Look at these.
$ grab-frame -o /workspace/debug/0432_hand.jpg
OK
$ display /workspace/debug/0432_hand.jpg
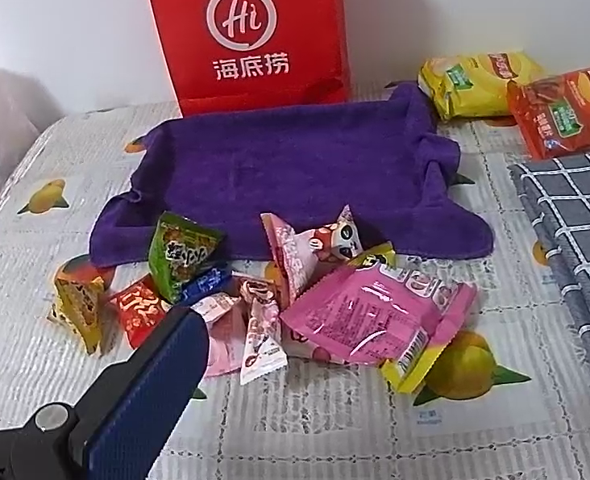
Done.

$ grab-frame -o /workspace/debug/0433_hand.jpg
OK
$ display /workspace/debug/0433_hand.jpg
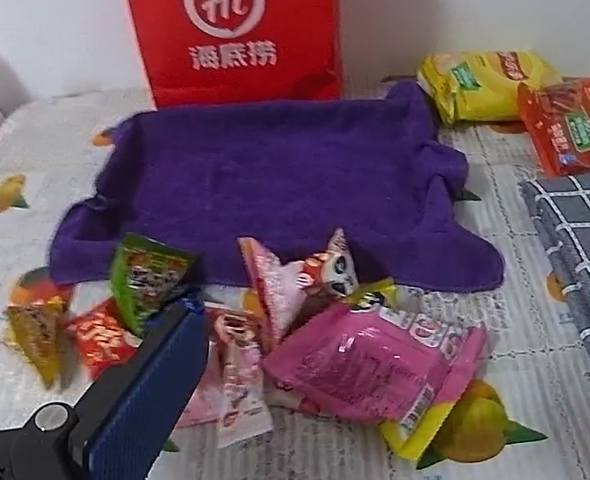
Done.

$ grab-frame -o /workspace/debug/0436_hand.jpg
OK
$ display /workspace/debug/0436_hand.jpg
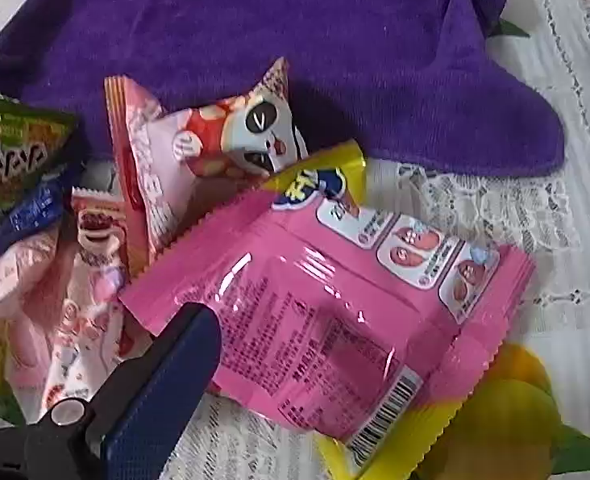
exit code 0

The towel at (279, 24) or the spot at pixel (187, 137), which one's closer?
Closer: the spot at pixel (187, 137)
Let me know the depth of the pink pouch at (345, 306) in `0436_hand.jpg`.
14.9 centimetres.
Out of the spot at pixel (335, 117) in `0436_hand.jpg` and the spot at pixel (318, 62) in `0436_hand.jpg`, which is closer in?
The spot at pixel (335, 117) in `0436_hand.jpg` is the nearer one.
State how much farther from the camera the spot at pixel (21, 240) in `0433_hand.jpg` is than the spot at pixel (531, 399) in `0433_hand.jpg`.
by 17.1 centimetres
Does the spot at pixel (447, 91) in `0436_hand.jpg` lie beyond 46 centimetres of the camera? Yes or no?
no
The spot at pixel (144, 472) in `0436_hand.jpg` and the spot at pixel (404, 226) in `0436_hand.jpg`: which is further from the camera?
My answer is the spot at pixel (404, 226) in `0436_hand.jpg`.
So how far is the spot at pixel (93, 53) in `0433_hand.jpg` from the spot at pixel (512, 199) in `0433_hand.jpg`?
roughly 58.6 centimetres
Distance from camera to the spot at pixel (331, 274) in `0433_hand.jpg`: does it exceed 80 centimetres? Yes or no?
no
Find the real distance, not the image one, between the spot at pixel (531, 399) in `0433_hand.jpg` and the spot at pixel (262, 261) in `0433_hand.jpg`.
Roughly 20.8 centimetres.
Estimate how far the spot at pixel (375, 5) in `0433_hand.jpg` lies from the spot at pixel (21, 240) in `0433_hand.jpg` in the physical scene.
It comes to 50.0 centimetres.
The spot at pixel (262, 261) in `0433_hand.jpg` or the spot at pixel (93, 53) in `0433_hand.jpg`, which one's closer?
The spot at pixel (262, 261) in `0433_hand.jpg` sits closer.
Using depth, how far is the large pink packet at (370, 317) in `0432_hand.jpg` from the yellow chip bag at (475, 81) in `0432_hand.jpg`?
~36.0 centimetres
